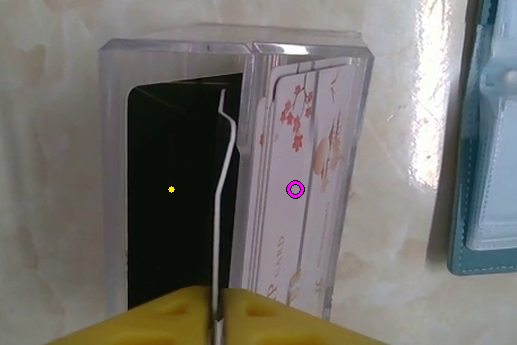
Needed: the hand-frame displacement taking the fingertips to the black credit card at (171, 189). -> left: 1.2 cm, up: 1.4 cm, forward: 2.5 cm
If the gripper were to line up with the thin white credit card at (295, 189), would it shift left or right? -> right
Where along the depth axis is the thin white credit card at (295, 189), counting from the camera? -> about 13.6 cm
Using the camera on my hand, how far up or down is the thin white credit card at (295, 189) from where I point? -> up: 0.1 cm
